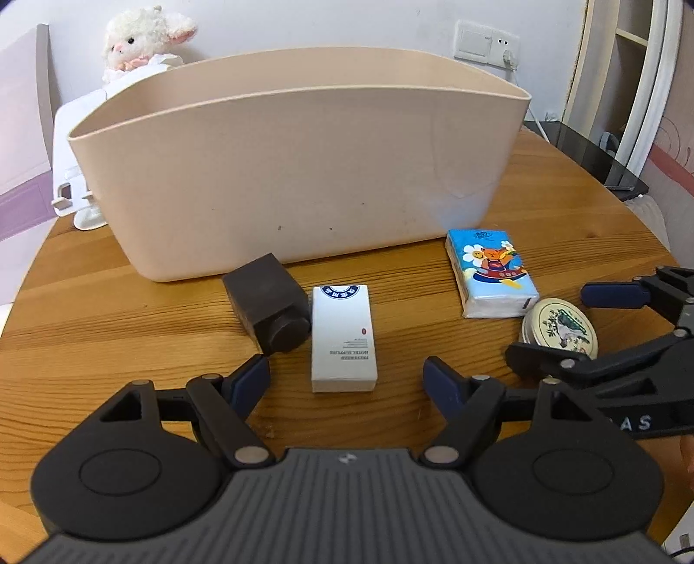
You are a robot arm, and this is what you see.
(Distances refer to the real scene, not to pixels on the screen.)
- Now find how far the point at x=110, y=220 is from the point at x=545, y=93.
- 35.9 inches
- Now find how far the point at x=546, y=73 is from the point at x=322, y=381.
- 34.3 inches
- Now find how far the point at x=544, y=417 is from the point at x=491, y=97.
- 6.2 inches
